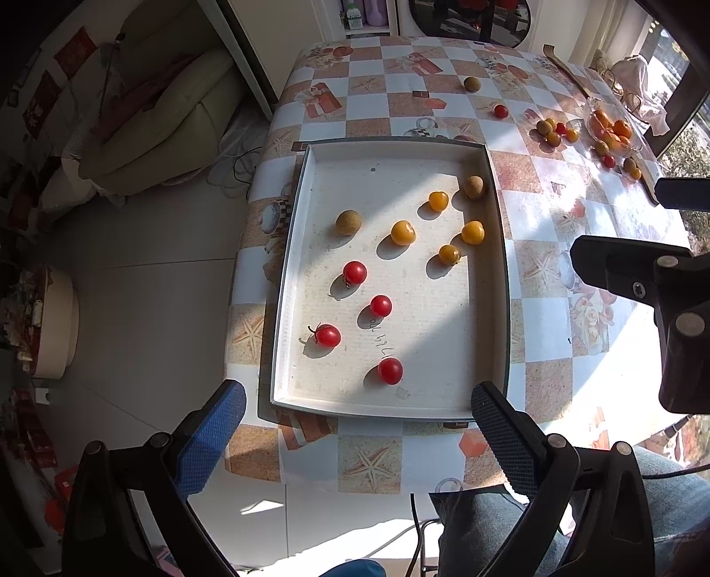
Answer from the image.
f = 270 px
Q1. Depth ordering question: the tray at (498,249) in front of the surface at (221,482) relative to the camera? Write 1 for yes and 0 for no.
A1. 1

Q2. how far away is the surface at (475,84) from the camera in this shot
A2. About 29.6 cm.

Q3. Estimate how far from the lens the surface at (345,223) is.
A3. About 26.4 cm.

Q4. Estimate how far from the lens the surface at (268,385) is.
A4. About 26.4 cm.

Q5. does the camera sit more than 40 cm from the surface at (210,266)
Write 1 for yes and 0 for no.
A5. 1

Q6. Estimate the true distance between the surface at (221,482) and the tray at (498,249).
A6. About 117.5 cm.

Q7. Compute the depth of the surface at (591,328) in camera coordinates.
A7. About 22.5 cm.

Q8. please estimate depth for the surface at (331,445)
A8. About 24.4 cm.

